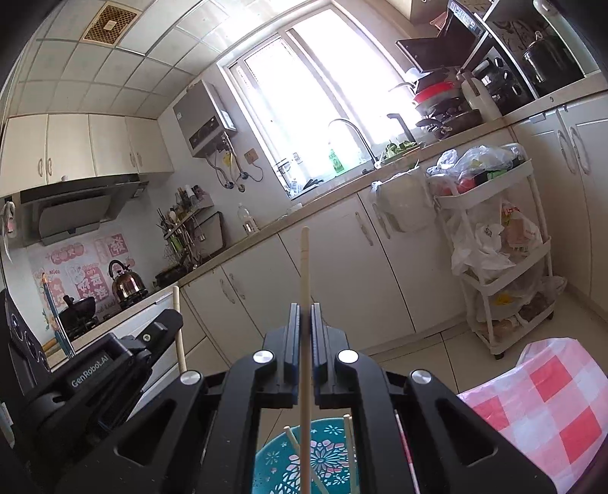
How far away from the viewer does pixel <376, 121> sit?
About 126.0 centimeters.
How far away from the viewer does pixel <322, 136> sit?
About 139.1 centimeters.
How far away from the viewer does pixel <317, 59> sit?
About 123.9 centimeters.
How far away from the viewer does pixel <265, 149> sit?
About 144.6 centimeters.
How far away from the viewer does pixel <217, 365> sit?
About 123.1 centimeters.
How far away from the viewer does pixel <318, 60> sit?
About 123.9 centimeters.
